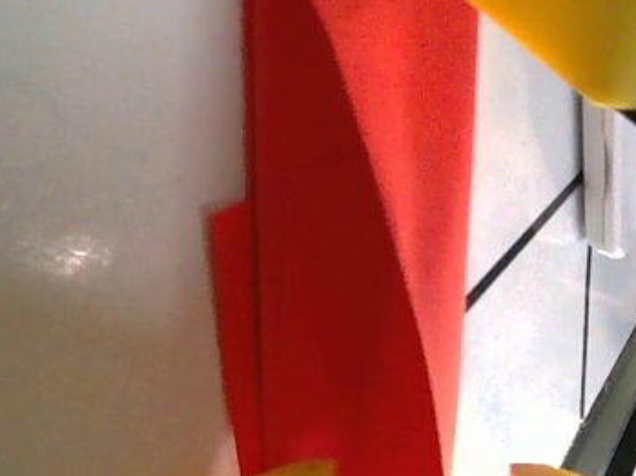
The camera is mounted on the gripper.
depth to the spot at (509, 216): 15.3 cm.
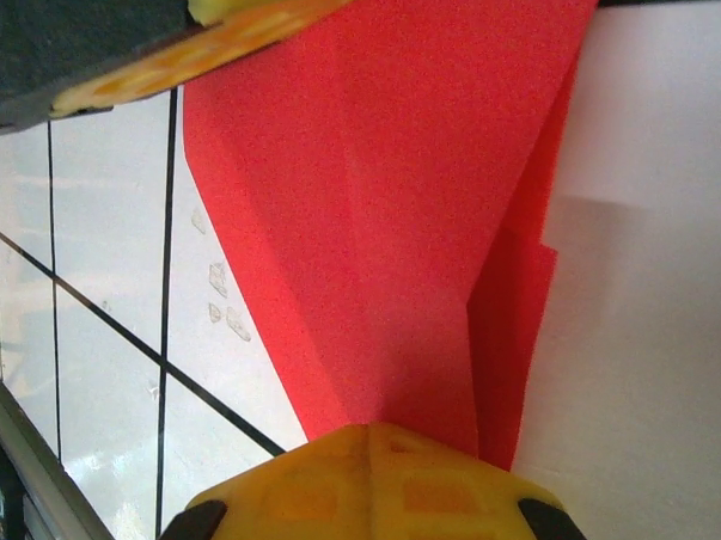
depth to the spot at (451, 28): 7.1 cm.
